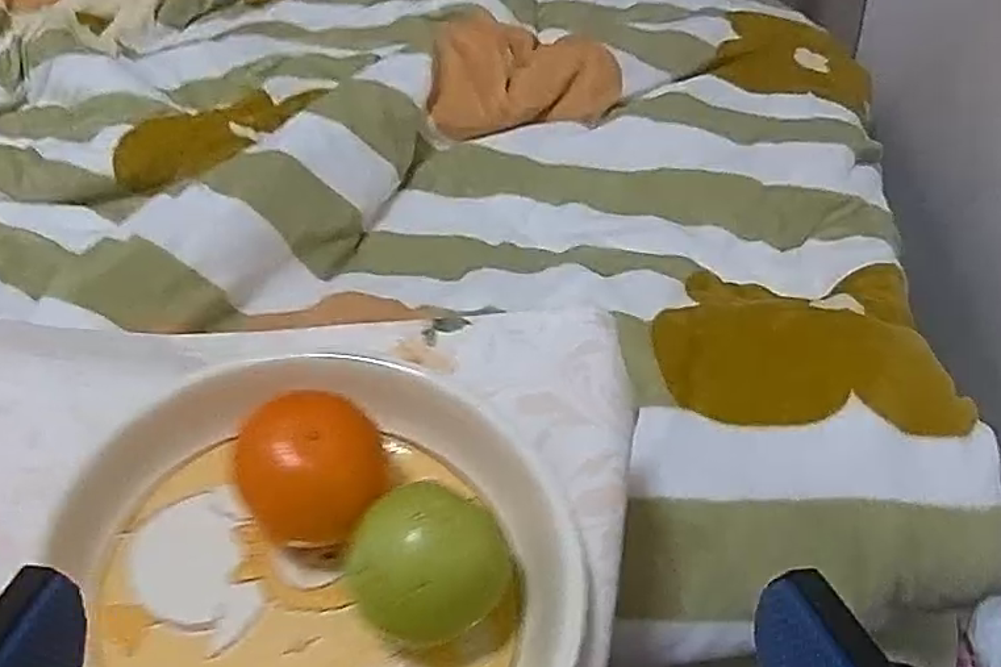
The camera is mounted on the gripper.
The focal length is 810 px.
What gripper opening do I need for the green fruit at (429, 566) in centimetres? around 5.2 cm
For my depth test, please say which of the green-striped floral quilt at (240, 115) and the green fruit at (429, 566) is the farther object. the green-striped floral quilt
